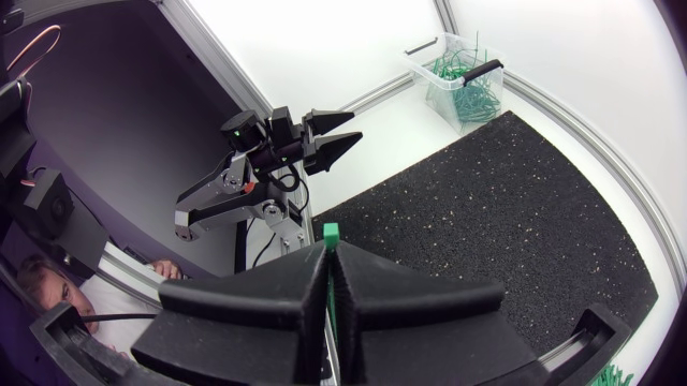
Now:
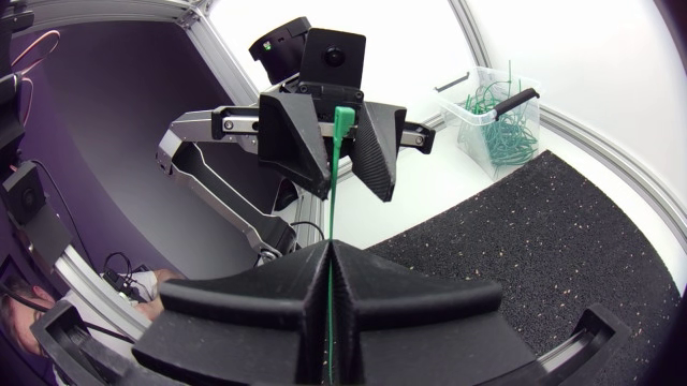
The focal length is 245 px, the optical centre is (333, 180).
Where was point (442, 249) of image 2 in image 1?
[420, 194]
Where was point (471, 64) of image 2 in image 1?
[439, 29]
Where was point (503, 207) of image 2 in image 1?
[470, 158]
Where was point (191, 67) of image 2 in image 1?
[152, 38]
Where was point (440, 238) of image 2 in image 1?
[417, 185]
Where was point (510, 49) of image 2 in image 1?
[478, 19]
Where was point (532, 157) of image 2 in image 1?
[496, 116]
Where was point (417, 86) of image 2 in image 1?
[386, 47]
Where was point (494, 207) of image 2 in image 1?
[462, 158]
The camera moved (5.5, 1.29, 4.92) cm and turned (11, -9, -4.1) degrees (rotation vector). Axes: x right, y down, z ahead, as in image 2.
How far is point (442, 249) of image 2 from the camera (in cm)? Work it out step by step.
Same point in image 1: (420, 194)
Lens distortion: too large to triangulate
Depth by eye ≈ 39.0 cm
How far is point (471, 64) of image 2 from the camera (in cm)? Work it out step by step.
Same point in image 1: (439, 29)
Lens distortion: too large to triangulate
Depth by eye ≈ 65.1 cm
